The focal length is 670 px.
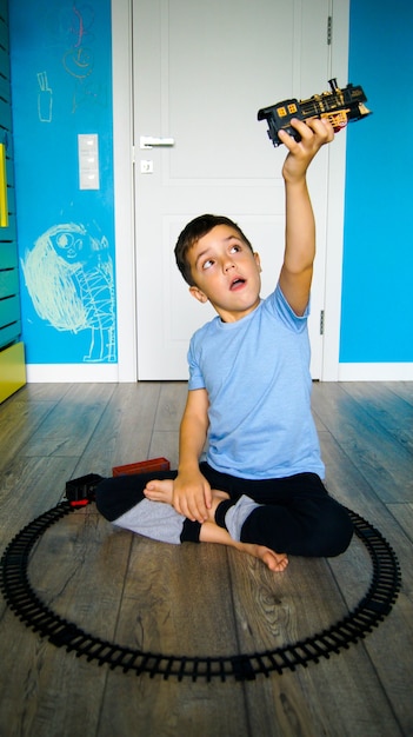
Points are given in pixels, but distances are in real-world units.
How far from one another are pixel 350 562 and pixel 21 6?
2.58 m

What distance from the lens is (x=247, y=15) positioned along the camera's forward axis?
2.78 meters

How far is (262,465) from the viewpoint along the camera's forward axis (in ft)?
4.42

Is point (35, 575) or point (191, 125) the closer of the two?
point (35, 575)

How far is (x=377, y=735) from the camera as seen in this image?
0.83 meters

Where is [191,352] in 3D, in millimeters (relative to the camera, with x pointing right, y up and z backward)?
(-34, 35, -1487)

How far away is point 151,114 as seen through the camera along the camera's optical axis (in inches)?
111

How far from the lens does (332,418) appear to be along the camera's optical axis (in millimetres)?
2396

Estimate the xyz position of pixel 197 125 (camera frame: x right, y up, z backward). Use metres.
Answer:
(-0.04, 1.03, -2.84)

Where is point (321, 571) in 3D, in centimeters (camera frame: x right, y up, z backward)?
(22, -39, -127)

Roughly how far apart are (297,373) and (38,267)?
6.24 feet

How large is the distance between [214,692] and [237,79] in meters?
2.53

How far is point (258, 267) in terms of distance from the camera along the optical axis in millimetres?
1353

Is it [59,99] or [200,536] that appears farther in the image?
[59,99]

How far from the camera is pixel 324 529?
1.21 metres

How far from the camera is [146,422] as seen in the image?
236 cm

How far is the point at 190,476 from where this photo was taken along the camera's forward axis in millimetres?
1339

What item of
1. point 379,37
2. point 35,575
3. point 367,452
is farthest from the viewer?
point 379,37

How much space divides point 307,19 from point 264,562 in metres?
2.37

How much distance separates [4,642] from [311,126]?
92 centimetres

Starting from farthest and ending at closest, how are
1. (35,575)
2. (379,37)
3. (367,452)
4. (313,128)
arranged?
(379,37) > (367,452) > (35,575) > (313,128)

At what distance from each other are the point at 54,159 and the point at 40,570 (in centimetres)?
206

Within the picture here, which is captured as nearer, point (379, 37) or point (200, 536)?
point (200, 536)
